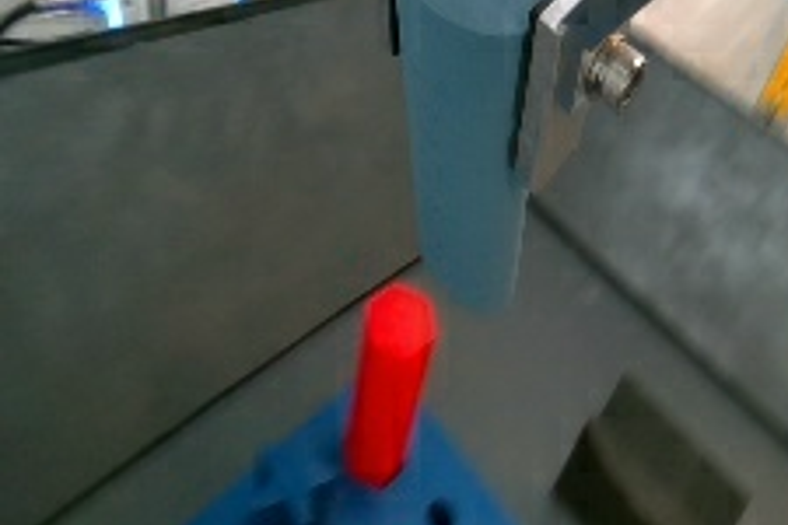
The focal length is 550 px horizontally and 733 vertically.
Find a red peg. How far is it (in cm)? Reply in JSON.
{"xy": [397, 386], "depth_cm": 31.2}
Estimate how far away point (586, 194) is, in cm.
64.7
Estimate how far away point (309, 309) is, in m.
0.477
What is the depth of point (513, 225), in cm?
15.9
